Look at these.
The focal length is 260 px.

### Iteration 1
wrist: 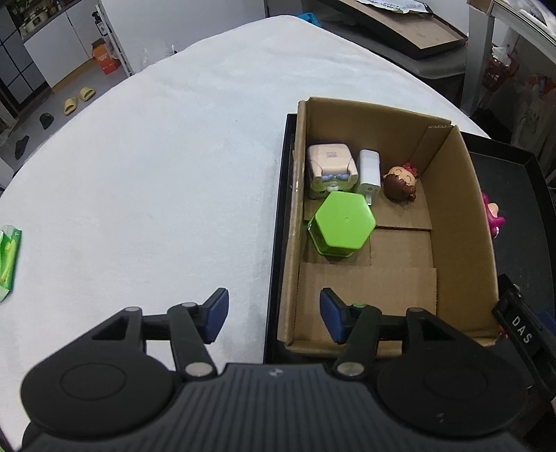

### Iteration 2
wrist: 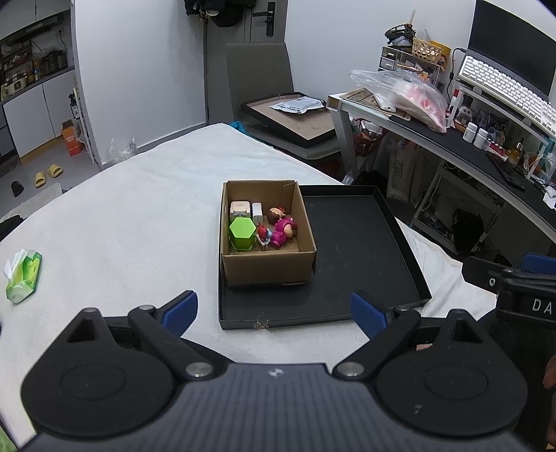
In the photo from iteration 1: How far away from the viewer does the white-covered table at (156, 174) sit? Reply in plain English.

Depth: 12.5 inches.

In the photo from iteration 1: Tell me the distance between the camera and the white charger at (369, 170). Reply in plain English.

The white charger at (369, 170) sits about 9.2 inches away.

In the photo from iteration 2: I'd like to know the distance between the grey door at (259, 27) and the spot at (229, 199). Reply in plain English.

Estimated: 48.2 inches.

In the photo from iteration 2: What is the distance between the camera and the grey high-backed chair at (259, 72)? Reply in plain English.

Roughly 40.5 inches.

